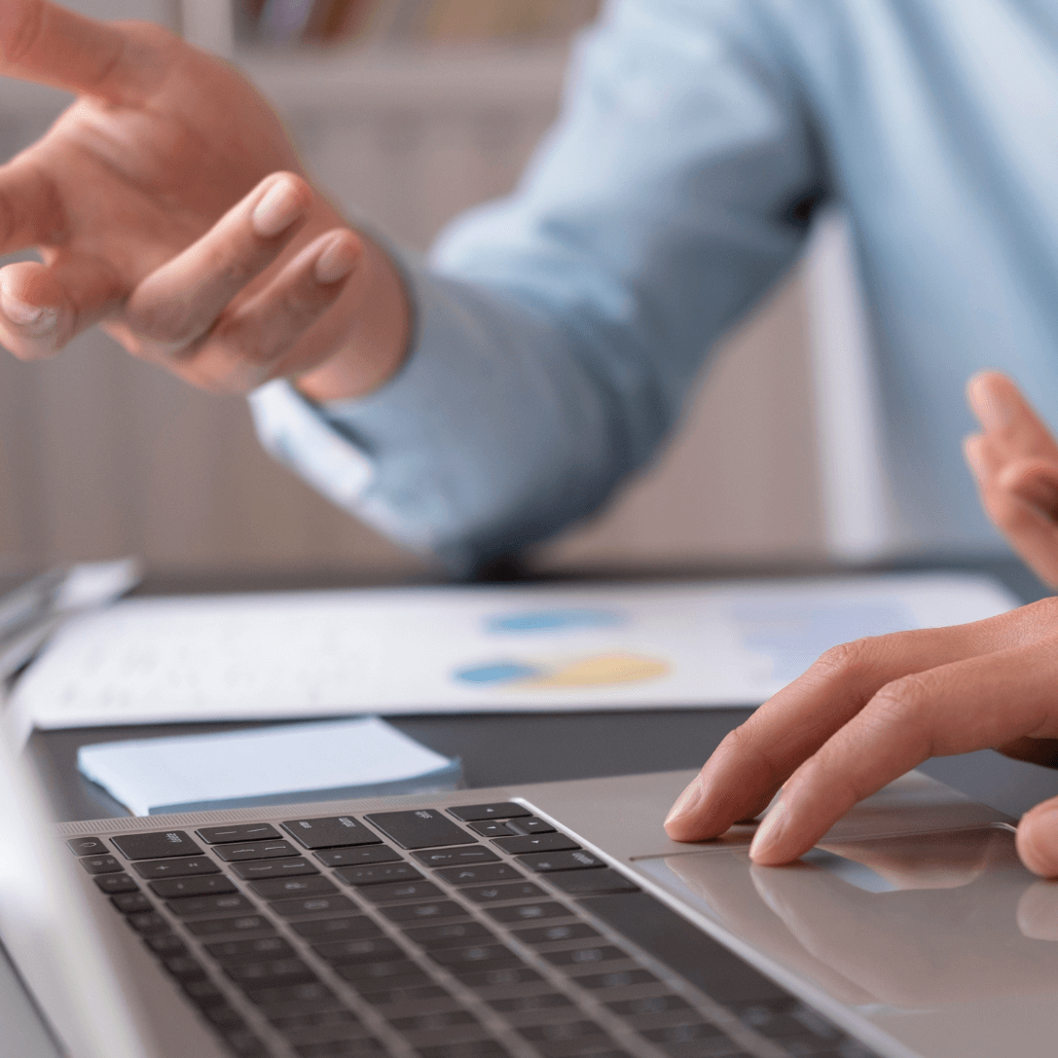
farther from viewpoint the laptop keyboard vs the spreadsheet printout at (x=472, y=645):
The spreadsheet printout.
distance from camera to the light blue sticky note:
56.4 cm.
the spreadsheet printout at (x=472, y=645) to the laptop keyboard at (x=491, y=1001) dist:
28.7 cm.
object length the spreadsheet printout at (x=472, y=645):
28.1 cm.
